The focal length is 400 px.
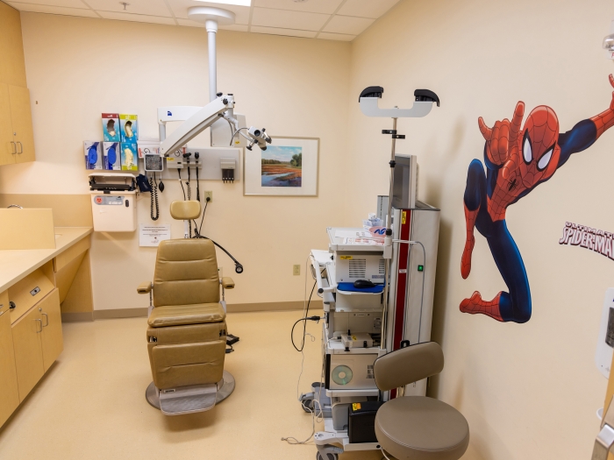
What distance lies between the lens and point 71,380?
9.75 feet

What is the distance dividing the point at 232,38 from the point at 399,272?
281 centimetres

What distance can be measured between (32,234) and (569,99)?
345cm

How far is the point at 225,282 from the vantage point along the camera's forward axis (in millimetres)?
3025

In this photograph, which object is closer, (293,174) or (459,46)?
(459,46)

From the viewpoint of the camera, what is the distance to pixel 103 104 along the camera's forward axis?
3645 millimetres

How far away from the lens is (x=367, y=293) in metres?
2.18

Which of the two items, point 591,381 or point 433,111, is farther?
point 433,111

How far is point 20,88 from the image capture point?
131 inches

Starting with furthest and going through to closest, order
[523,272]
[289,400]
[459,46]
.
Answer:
[289,400] → [459,46] → [523,272]

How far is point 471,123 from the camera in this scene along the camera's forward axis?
6.68ft

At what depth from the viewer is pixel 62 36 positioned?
3.48 metres

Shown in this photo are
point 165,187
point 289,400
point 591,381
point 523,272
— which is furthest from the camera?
point 165,187

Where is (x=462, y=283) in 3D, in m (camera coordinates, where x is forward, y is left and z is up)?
(2.13, -0.82, -0.28)

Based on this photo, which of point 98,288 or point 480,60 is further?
point 98,288

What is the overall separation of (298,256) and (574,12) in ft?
10.4

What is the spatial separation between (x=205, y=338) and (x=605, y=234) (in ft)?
7.19

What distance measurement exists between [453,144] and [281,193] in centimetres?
215

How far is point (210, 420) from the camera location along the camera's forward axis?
2.59 meters

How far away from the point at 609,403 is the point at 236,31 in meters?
3.86

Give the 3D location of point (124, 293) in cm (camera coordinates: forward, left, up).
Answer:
(398, 180, -63)

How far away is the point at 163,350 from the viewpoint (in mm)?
2516

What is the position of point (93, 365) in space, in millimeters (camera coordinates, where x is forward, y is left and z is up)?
(3188, 1687, -1074)
